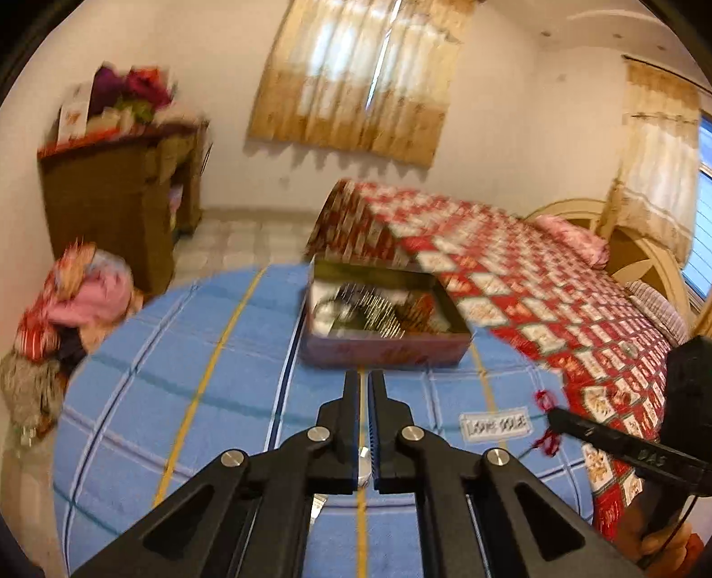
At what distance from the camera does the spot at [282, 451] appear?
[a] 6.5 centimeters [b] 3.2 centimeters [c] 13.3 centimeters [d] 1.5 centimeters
[a]

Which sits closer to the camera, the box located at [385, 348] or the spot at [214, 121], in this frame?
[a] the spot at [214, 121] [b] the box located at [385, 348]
[b]

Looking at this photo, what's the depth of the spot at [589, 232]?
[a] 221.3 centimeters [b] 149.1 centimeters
[b]

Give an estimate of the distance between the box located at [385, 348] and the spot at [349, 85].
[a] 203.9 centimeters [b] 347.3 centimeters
[a]

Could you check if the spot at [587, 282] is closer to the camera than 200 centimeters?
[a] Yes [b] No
[a]

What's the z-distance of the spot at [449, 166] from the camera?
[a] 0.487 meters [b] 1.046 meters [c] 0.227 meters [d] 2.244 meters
[d]

